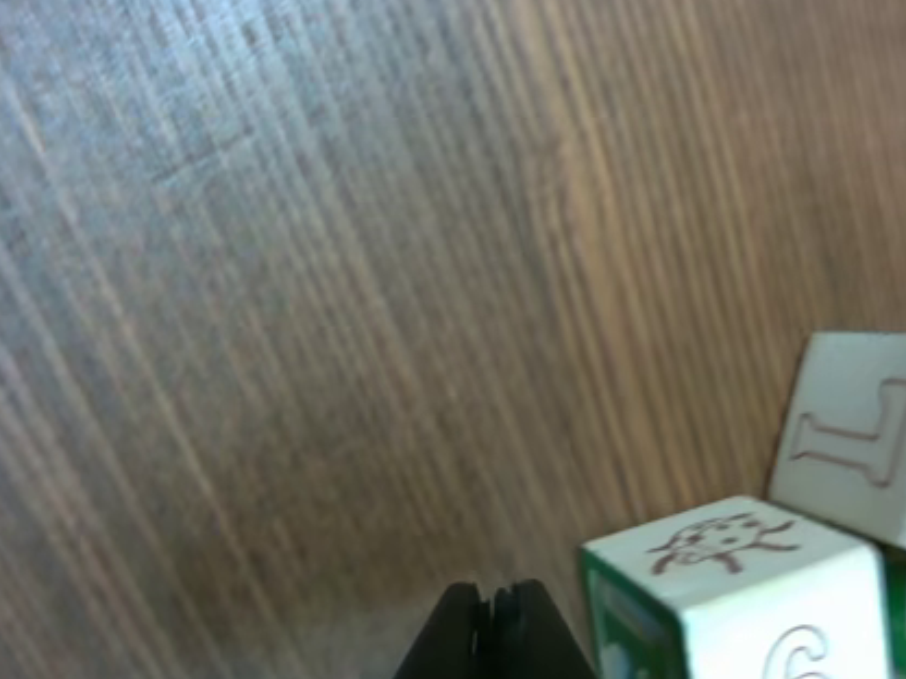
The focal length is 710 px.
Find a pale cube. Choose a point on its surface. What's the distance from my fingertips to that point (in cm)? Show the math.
Where the fingertips would meet: at (493, 622), depth: about 9.5 cm
Pale cube: at (732, 588), depth: about 8.7 cm
Ahead = object depth - fingertip depth = 8.7 - 9.5 = -0.8 cm
Right of the fingertips: about 3.0 cm
Down from the fingertips: about -0.7 cm
Total distance = sqrt(ahead^2 + right^2 + down^2) = sqrt((-0.8)^2 + 3.0^2 + (-0.7)^2) = 3.2 cm
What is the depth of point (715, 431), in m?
0.118
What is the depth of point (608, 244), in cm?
10.9
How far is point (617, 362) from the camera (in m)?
0.111
